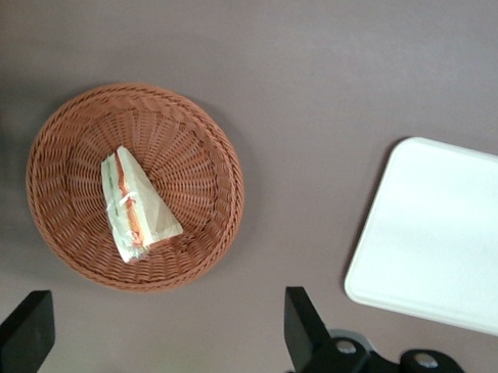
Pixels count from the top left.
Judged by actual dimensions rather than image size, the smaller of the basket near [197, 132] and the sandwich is the sandwich.
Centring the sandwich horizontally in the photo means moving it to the right.
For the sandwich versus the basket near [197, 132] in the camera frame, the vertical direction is down.
